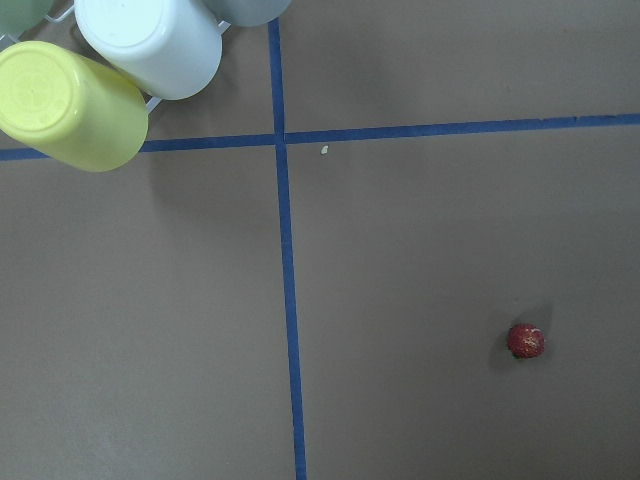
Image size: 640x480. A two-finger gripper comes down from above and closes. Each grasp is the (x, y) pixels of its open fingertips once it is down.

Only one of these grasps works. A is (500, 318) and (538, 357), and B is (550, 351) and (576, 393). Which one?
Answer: A

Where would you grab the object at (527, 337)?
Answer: [[501, 363], [533, 313]]

